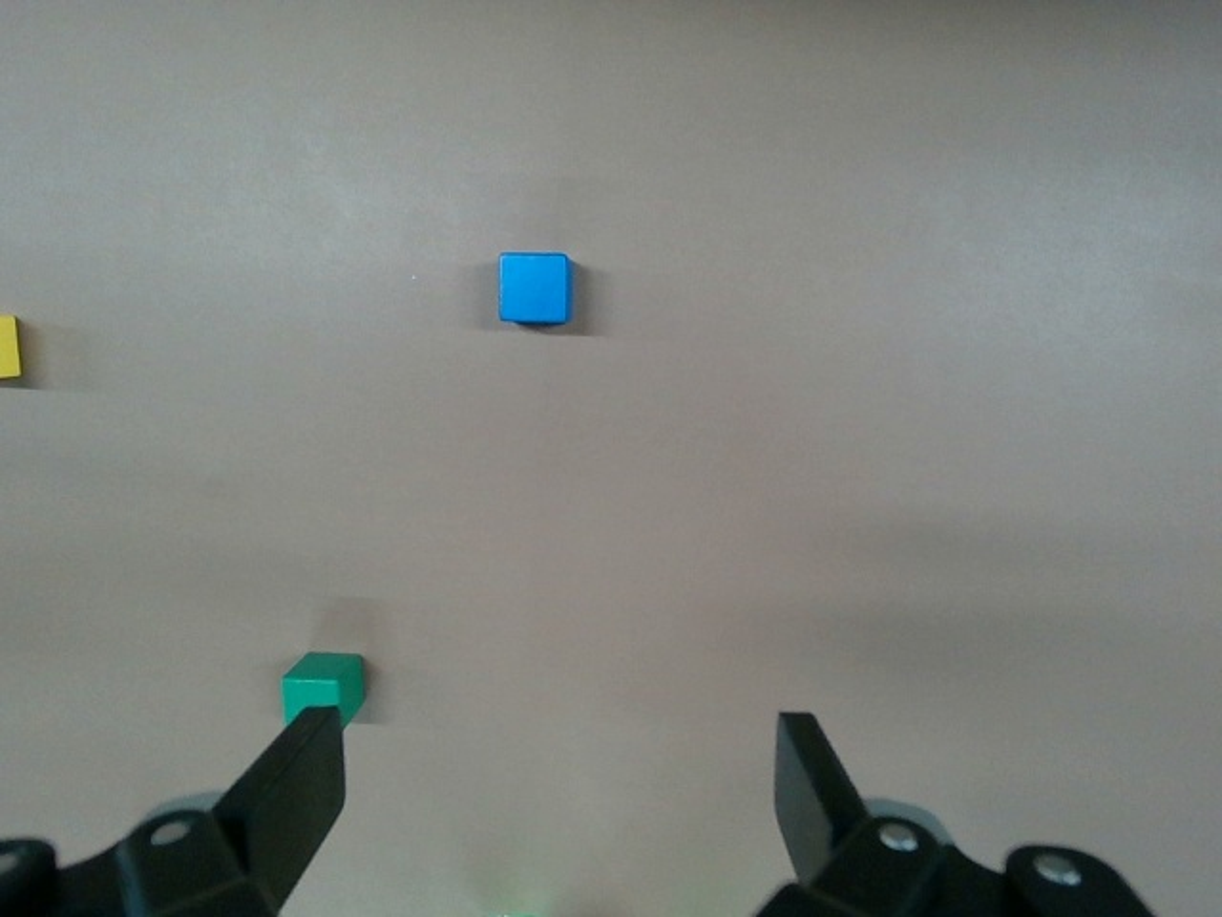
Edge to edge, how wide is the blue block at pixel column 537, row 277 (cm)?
Approx. 5.1 cm
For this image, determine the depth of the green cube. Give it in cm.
Approx. 61.0 cm
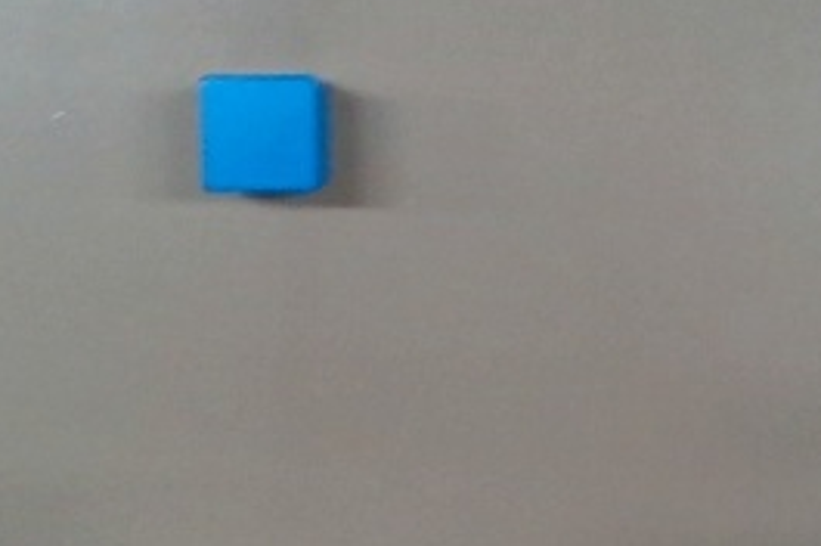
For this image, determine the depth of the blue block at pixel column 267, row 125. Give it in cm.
Approx. 50.6 cm
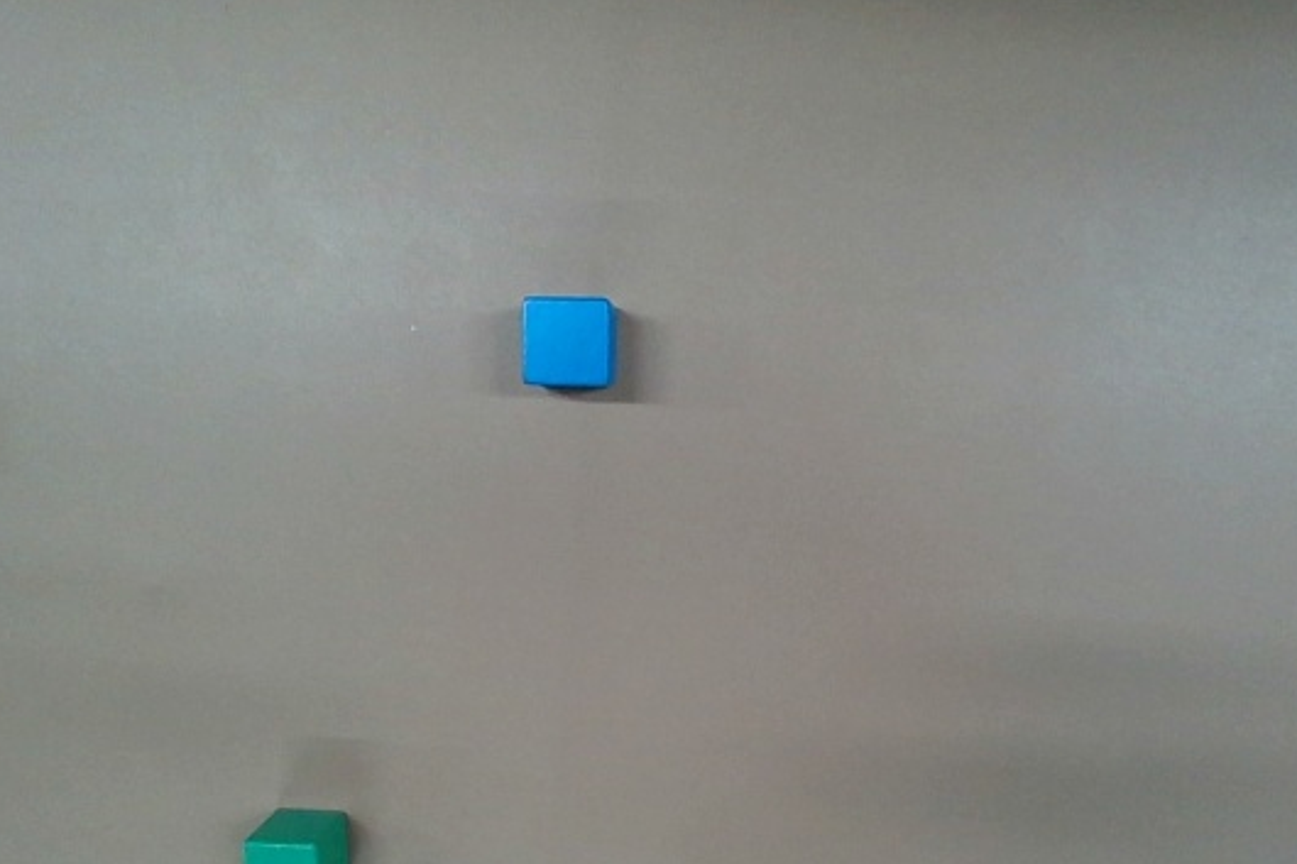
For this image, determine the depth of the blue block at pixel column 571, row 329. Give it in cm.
Approx. 53.3 cm
